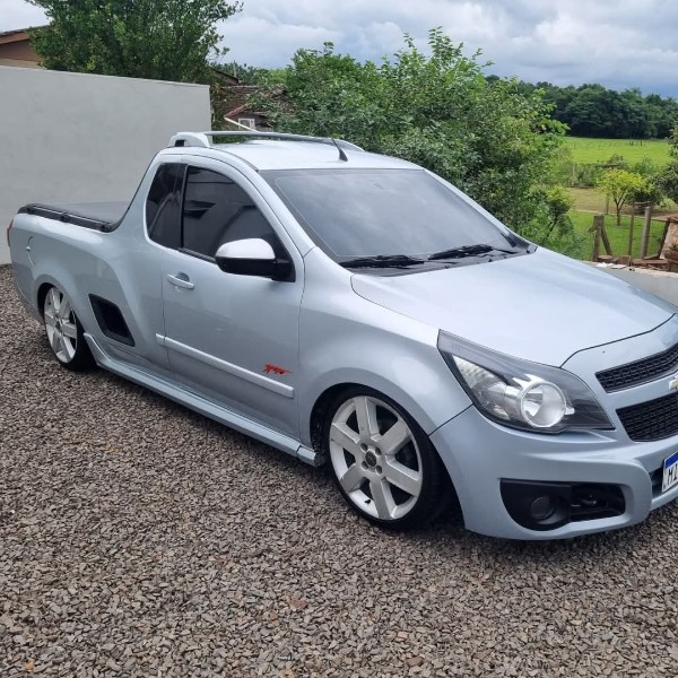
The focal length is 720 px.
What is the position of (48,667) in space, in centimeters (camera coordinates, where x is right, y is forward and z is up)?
(-97, 240, -110)

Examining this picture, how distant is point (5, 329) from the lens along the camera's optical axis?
665 cm

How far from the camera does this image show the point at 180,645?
8.17ft

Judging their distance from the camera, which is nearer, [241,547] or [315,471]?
[241,547]

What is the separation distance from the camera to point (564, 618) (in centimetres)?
264

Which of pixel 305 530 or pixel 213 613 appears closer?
pixel 213 613

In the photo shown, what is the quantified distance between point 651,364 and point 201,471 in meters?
2.25

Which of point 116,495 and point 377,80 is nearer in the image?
point 116,495

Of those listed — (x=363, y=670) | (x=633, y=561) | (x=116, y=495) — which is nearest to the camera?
(x=363, y=670)

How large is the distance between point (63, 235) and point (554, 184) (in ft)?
34.6

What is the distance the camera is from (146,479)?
3695mm

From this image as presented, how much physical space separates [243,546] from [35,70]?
29.7ft

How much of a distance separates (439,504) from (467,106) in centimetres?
896

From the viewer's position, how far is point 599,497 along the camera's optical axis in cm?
288

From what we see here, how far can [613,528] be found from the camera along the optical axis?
288 centimetres

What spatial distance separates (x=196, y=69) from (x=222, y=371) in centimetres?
1830

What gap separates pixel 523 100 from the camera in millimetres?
11320

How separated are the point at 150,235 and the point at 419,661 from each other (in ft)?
9.53

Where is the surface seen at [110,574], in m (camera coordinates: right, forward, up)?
(-0.92, 2.89, -0.95)

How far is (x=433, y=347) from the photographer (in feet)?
9.37

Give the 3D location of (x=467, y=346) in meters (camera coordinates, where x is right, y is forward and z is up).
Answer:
(0.50, 2.82, -0.03)

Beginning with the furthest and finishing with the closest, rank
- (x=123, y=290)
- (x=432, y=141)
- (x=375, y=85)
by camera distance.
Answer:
(x=375, y=85) → (x=432, y=141) → (x=123, y=290)

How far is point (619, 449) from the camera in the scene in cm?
278
